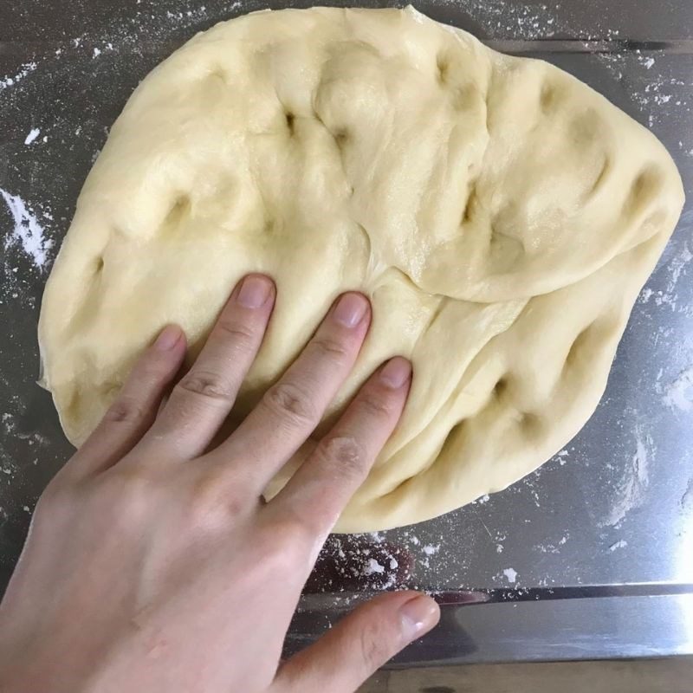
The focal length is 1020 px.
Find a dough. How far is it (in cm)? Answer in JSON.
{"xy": [381, 216], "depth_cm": 38.8}
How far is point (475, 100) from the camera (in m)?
0.395
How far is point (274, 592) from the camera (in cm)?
33.5
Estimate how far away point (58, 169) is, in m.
0.478
